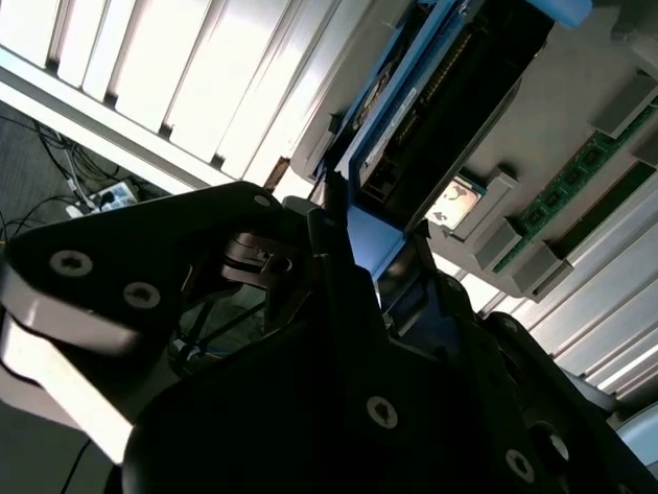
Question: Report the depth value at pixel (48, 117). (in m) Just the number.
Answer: 0.278

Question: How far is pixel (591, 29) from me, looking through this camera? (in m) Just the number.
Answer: 0.228

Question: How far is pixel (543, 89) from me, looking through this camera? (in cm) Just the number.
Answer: 24.4

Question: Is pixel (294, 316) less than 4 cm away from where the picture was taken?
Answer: No.

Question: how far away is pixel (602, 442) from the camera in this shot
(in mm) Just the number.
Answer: 90

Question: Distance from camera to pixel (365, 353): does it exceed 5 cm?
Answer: Yes.

